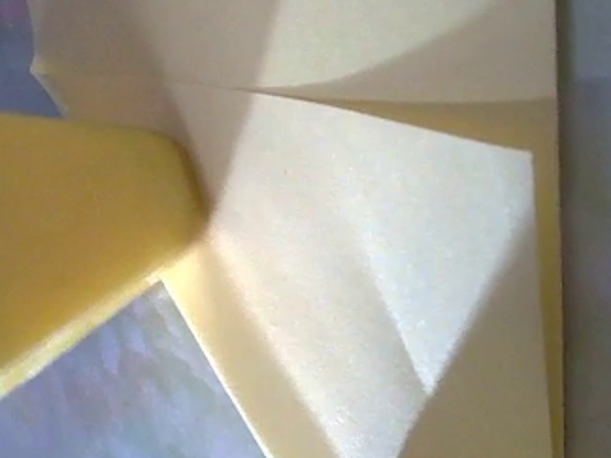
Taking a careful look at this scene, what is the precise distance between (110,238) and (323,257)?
0.026 meters

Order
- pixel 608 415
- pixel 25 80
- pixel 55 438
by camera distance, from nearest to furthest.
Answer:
pixel 608 415
pixel 25 80
pixel 55 438

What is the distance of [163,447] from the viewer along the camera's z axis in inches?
5.52

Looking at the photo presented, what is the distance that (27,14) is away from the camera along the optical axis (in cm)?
12.7

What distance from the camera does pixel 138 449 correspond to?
0.151 metres

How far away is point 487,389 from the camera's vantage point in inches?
2.78

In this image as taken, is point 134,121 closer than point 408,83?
No

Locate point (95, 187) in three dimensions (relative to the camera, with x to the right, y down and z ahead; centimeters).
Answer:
(-2.5, -0.5, 9.0)

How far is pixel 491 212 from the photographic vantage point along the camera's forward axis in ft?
0.211

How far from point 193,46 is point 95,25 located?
0.025 m

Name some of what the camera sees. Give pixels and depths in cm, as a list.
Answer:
- sheet [364, 270]: 8.0 cm

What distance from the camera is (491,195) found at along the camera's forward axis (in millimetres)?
64

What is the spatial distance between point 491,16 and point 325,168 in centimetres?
2.7

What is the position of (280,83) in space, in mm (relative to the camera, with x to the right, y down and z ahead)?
(-3, -16, 81)

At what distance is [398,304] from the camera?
0.253ft

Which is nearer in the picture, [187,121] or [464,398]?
[464,398]

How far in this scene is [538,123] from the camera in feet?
0.190

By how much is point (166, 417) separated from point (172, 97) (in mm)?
63
